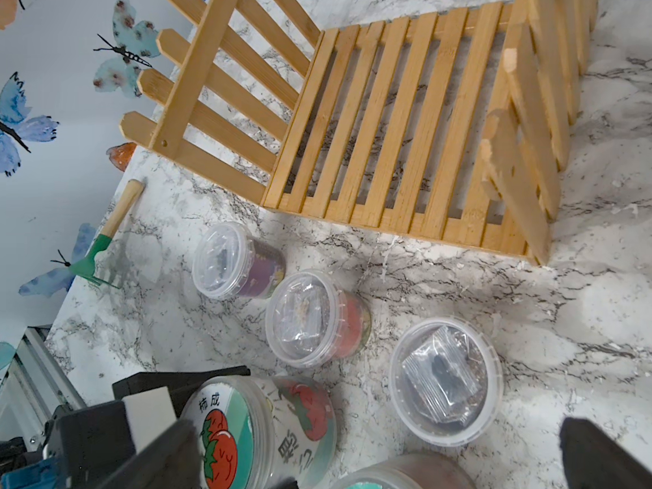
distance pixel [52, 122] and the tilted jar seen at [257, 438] Looks like 0.635 meters.
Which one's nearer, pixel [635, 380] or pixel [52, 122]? It looks like pixel [635, 380] is nearer.
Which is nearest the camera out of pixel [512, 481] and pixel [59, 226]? That would be pixel [512, 481].
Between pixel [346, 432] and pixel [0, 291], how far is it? Approximately 0.634 meters.
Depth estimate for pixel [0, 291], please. Its depth is about 0.668 meters.
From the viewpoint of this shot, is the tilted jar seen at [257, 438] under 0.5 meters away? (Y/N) Y
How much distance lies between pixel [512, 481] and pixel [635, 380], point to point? Best guess: 0.099 meters.
